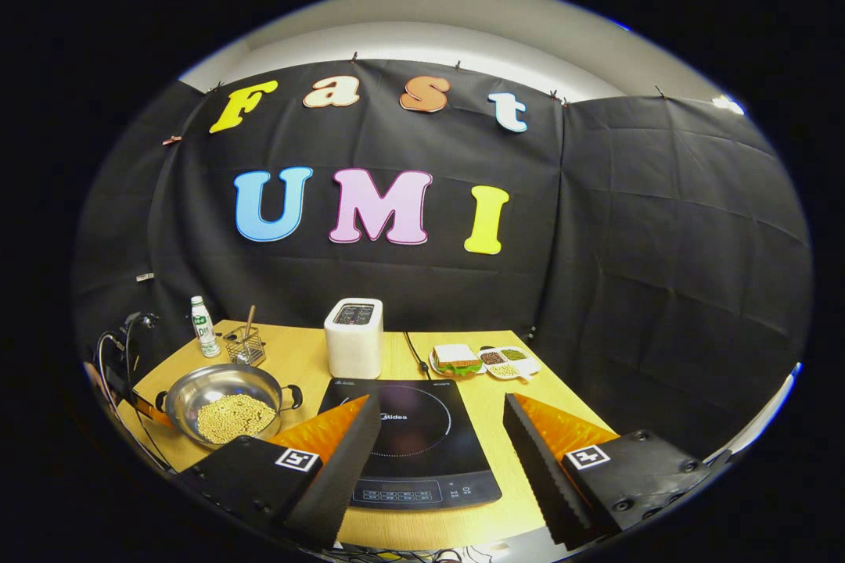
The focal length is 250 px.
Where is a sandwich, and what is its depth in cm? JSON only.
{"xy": [455, 358], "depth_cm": 61.7}
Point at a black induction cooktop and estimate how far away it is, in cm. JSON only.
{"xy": [427, 471], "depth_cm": 25.6}
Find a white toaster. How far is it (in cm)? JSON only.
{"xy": [354, 321], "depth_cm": 56.1}
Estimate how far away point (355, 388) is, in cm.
46.1
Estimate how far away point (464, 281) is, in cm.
101.9
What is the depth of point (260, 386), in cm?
40.5
